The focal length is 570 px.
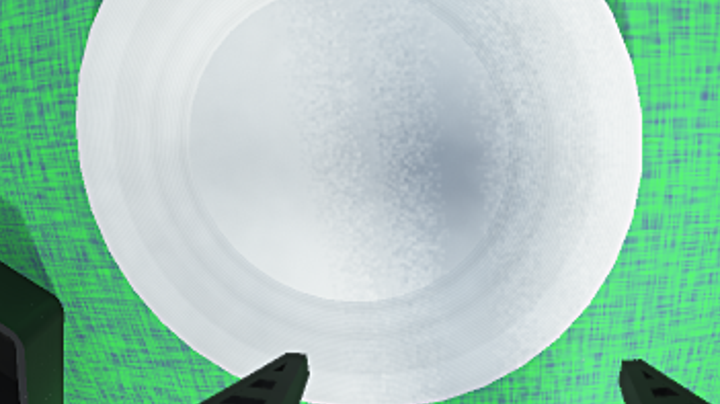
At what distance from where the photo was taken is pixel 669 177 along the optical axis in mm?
221

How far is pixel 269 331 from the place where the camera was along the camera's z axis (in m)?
0.27

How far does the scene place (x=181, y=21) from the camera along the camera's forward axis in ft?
0.73

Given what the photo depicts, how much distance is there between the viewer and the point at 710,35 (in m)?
0.20

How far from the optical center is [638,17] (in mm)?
200

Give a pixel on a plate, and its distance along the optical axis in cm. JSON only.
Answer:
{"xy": [360, 128], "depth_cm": 23.3}

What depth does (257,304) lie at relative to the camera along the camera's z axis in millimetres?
268

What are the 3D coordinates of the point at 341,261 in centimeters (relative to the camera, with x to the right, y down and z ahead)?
(-0.9, 2.7, 25.7)

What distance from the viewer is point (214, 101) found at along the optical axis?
240mm

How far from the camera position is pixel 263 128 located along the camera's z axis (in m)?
0.24
